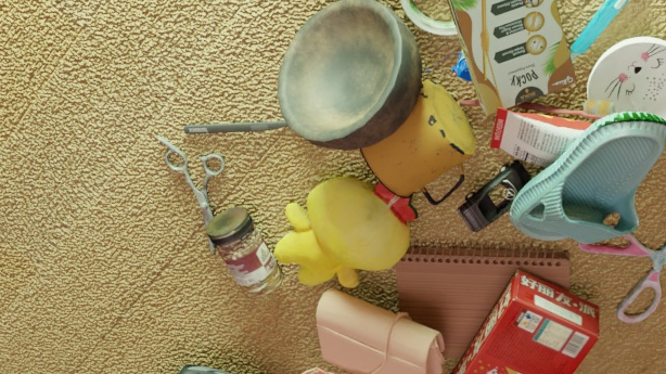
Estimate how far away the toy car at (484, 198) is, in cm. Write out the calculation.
Opposite edges: (464, 222), (528, 171)
Physical span across the line of sight ≈ 9.2 cm
Span in pixels = √((528 - 464)² + (222 - 171)²) = 82 px
Focal length ≈ 1000 px
Distance = focal length · physical span / span in pixels = 1000 · 9.2 / 82 = 112.2 cm
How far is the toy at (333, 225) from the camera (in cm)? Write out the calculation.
Opposite edges: (297, 278), (381, 199)
Physical span across the line of sight ≈ 13.7 cm
Span in pixels = √((381 - 297)² + (278 - 199)²) = 115 px
Distance = focal length · physical span / span in pixels = 1000 · 13.7 / 115 = 119.1 cm
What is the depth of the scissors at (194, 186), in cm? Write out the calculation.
Opposite edges: (156, 135), (209, 222)
Physical span across the line of sight ≈ 12.5 cm
Span in pixels = √((209 - 156)² + (222 - 135)²) = 102 px
Distance = focal length · physical span / span in pixels = 1000 · 12.5 / 102 = 122.5 cm
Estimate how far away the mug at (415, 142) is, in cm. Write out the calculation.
Opposite edges: (460, 104), (385, 188)
Physical span across the line of sight ≈ 12.3 cm
Span in pixels = √((460 - 385)² + (188 - 104)²) = 113 px
Distance = focal length · physical span / span in pixels = 1000 · 12.3 / 113 = 108.8 cm
